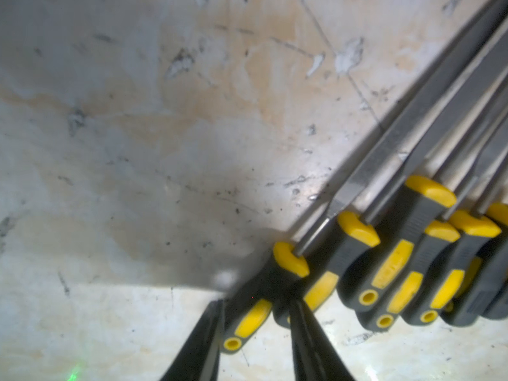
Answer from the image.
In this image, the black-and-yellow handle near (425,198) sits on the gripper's right.
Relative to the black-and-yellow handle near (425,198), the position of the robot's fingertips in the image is lower.
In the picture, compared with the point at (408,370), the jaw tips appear higher.
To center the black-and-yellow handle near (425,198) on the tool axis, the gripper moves 5.9 centimetres right and 5.0 centimetres up.
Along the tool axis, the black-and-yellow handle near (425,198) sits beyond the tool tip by 0.6 centimetres.
